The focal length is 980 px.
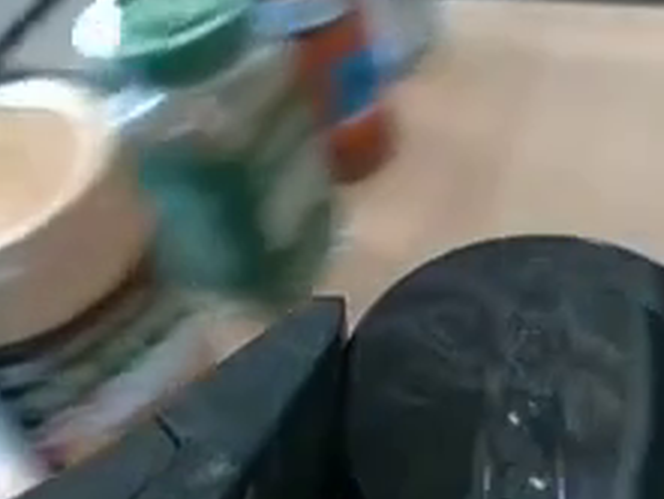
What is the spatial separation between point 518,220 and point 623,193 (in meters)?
0.037

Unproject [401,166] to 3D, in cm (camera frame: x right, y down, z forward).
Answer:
(2.6, -3.0, 35.3)

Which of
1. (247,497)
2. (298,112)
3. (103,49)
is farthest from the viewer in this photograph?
(298,112)

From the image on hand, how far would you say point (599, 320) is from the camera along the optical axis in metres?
0.095

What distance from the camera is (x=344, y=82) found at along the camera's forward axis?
1.056 ft

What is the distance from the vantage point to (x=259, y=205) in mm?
283

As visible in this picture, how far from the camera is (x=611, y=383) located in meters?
0.090

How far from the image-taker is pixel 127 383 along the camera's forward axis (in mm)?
232

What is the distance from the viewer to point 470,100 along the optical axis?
37.0cm

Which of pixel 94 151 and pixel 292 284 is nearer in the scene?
pixel 94 151

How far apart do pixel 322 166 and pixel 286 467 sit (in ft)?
0.792

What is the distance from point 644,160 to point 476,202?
61 mm

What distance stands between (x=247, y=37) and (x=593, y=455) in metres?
0.198

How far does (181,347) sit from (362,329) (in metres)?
0.151

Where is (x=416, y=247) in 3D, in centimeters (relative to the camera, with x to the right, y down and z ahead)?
(2.9, -0.1, 32.4)

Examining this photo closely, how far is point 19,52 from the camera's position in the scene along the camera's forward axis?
2205 mm

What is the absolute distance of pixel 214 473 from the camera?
69 millimetres

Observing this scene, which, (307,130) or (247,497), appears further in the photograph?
(307,130)

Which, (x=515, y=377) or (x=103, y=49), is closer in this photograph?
(x=515, y=377)

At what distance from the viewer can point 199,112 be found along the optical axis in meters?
0.263

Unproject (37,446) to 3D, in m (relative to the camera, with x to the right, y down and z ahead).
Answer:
(-0.065, 0.044, 0.236)

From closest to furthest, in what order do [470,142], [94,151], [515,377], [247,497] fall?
[247,497]
[515,377]
[94,151]
[470,142]

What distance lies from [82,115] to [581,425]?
16.2 centimetres
